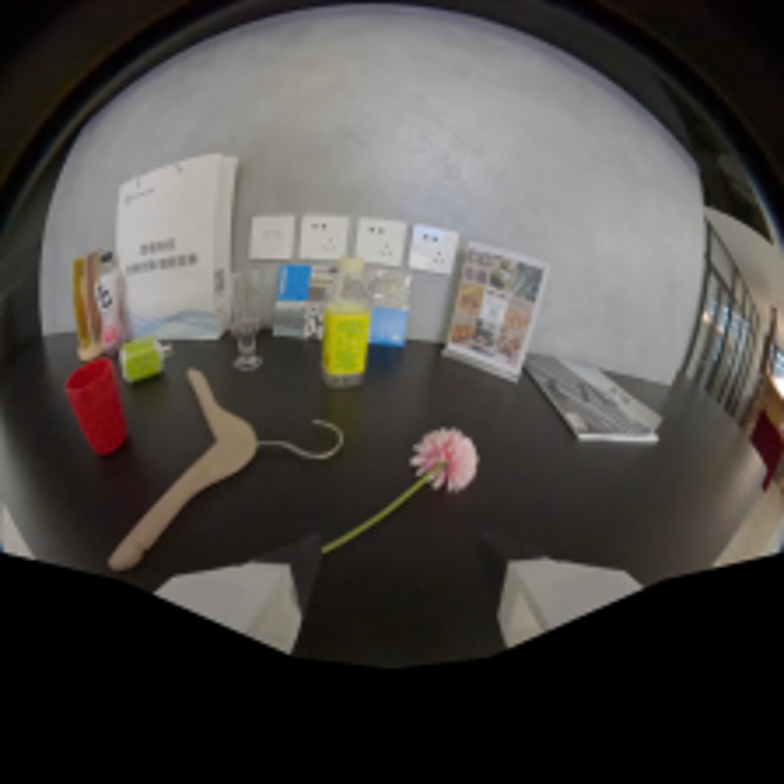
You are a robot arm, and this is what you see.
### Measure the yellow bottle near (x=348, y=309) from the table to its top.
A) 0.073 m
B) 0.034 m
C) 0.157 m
C) 0.157 m

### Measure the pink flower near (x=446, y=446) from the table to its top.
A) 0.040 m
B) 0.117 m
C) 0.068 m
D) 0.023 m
A) 0.040 m

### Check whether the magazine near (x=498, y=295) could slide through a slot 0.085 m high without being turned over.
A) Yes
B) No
B) No

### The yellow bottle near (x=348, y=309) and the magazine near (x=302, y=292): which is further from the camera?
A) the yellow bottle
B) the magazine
B) the magazine

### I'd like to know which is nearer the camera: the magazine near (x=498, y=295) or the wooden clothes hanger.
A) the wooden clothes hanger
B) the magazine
A) the wooden clothes hanger

